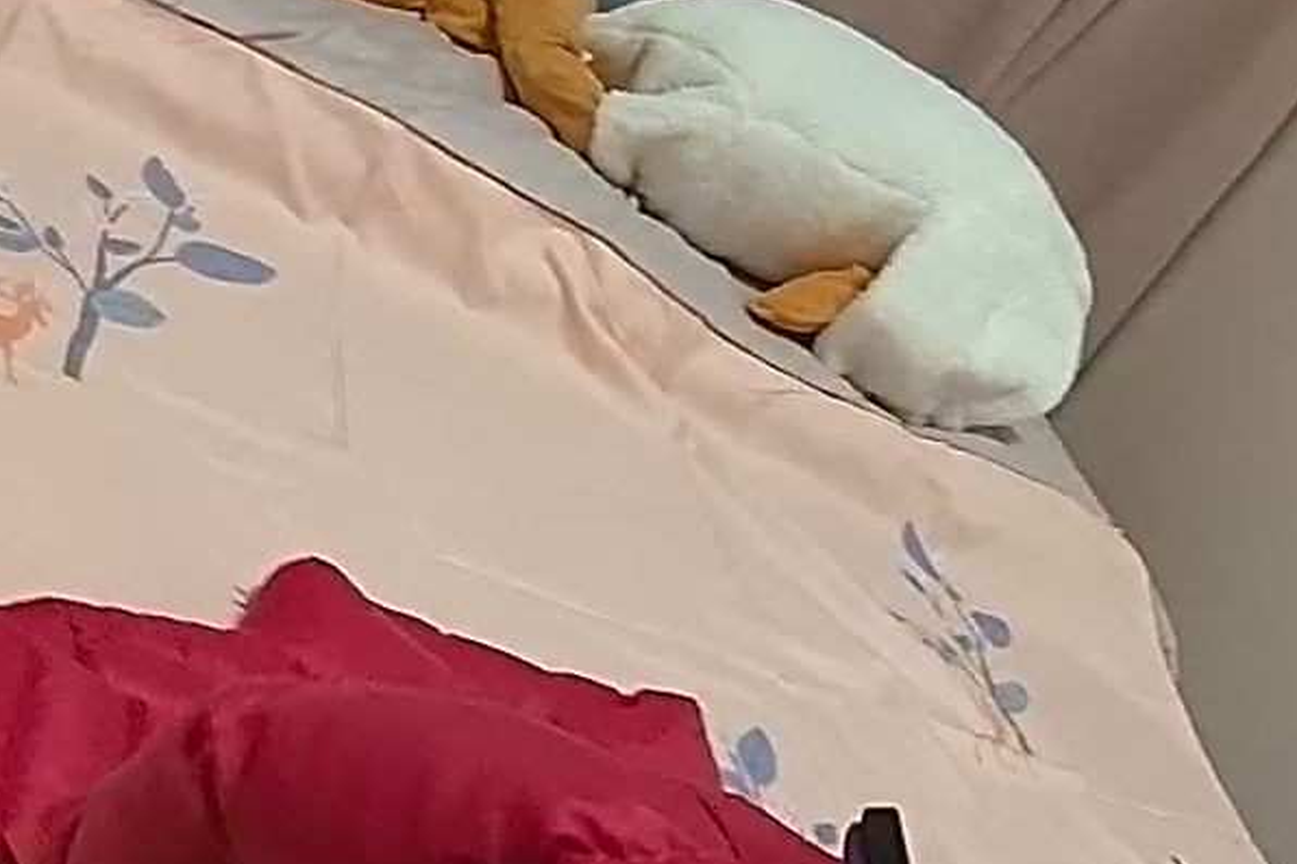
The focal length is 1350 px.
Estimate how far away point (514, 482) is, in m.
0.689
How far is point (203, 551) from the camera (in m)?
0.481
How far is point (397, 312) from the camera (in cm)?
75.4
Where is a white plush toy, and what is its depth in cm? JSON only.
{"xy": [754, 120], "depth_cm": 99.4}
